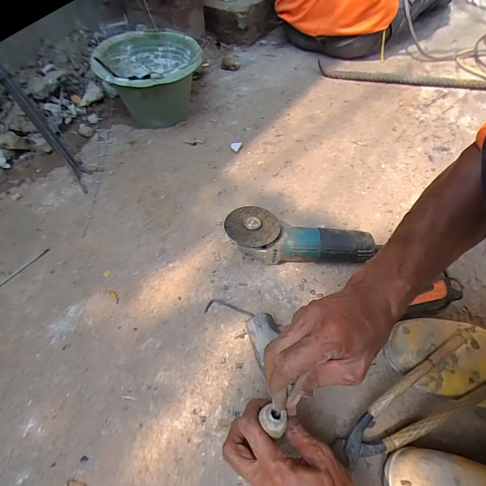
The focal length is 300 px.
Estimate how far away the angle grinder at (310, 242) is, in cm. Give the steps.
Endpoints: (224, 220), (374, 255)
True size ≈ 27.6 cm
Size in pixels = √((374 − 224)² + (255 − 220)²) = 154 px
Depth = focal length × true size / size in pixels = 300 × 27.6 / 154 = 53.8 cm
